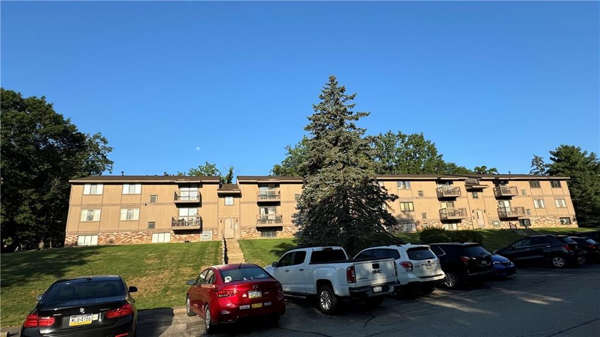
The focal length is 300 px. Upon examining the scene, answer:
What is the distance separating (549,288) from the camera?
34.7 feet

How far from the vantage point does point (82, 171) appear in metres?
46.3

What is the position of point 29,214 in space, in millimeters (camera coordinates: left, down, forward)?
(32503, 5493, 36031)

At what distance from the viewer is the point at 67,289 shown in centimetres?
654

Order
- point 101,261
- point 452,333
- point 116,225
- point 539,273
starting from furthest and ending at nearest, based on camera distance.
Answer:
point 116,225, point 101,261, point 539,273, point 452,333

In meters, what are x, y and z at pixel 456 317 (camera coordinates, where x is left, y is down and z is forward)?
(-3.83, 3.65, 7.32)

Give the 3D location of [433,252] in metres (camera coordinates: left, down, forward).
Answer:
(-4.98, 3.15, 11.20)

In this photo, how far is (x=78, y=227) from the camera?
32.8 m

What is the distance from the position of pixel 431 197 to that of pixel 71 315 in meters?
42.7

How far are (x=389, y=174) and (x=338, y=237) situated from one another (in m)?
25.6

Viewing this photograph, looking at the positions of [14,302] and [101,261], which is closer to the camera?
[14,302]

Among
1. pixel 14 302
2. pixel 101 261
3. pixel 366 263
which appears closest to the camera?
pixel 366 263

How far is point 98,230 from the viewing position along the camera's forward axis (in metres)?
33.0

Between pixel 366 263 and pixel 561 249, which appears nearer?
pixel 366 263

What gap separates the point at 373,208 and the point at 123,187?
97.7 ft

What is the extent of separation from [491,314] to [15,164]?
50598 mm

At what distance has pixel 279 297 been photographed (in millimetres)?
7453

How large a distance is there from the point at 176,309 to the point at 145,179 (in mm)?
29774

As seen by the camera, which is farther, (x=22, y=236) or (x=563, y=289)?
(x=22, y=236)

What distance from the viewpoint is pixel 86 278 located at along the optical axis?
711 centimetres

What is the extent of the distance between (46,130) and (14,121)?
11.3 ft

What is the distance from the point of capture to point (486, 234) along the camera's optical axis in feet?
111

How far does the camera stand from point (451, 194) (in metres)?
41.4
